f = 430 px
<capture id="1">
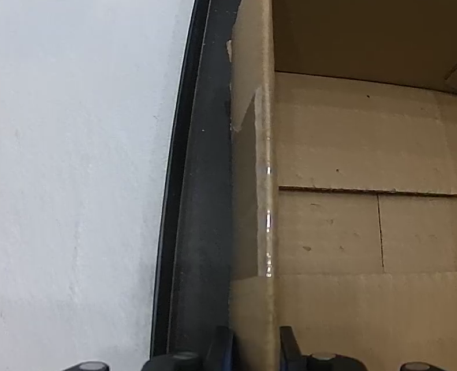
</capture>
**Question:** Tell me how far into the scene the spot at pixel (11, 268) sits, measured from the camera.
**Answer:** 192 millimeters.

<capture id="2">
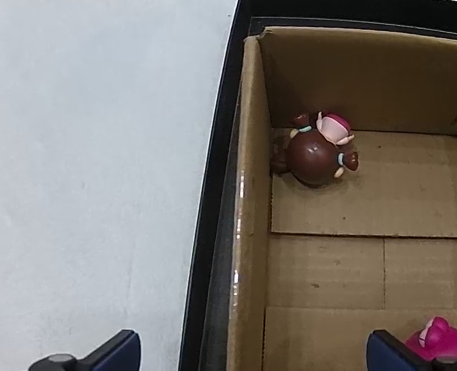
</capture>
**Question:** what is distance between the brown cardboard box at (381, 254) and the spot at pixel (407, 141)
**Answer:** 75 millimeters.

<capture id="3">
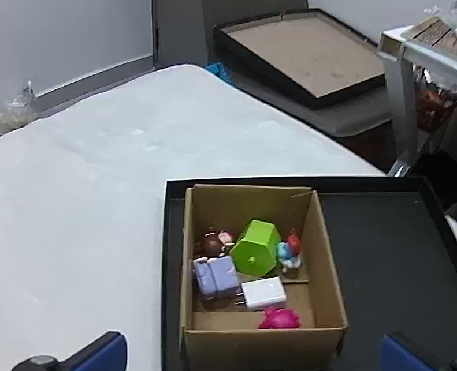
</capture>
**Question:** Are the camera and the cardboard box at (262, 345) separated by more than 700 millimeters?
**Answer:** No.

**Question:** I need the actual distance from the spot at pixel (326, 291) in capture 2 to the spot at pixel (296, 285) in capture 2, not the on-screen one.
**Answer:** 16 millimeters.

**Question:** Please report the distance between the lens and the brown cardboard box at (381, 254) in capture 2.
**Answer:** 216 millimeters.

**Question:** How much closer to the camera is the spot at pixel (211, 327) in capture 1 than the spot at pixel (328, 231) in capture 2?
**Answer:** 41 millimeters.

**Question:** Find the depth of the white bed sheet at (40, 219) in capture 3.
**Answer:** 561 millimeters.

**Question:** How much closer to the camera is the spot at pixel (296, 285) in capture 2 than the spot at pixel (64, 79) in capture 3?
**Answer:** 1405 millimeters.

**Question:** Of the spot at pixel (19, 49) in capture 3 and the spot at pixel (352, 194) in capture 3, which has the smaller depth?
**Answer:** The spot at pixel (352, 194) in capture 3.

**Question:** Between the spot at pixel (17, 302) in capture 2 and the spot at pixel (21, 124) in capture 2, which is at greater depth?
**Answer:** The spot at pixel (21, 124) in capture 2.

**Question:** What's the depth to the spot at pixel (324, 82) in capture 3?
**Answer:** 906 millimeters.

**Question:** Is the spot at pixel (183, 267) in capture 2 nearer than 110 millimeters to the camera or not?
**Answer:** No.

